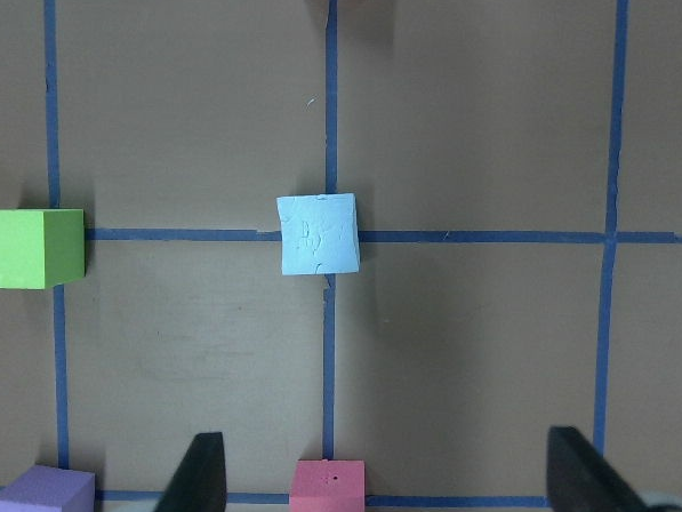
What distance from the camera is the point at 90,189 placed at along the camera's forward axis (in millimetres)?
458

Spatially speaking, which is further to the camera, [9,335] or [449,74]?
[9,335]

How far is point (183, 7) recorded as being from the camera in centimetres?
44.2

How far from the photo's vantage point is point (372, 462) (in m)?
0.474

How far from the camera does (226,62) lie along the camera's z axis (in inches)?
17.53

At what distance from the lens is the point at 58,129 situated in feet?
1.488

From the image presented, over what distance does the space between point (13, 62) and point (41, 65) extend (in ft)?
0.083

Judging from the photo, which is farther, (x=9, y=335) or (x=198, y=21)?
(x=9, y=335)

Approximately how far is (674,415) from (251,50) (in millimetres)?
483

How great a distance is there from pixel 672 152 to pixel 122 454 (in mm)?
547

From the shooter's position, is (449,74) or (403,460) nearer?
(449,74)

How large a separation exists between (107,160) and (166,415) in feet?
0.754

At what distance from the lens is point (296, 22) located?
1.447 feet

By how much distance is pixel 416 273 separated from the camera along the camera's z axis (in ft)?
1.503

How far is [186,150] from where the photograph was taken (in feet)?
1.486

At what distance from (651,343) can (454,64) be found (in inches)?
11.59

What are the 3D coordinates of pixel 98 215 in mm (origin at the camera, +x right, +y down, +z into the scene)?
(-210, -35, 460)

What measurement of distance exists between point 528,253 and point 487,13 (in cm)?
20.4

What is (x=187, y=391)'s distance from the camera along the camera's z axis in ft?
1.550

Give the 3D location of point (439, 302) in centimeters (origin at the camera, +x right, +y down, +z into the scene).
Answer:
(8.5, 4.0, 46.0)

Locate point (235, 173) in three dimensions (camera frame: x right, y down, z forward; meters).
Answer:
(-0.090, -0.071, 0.454)
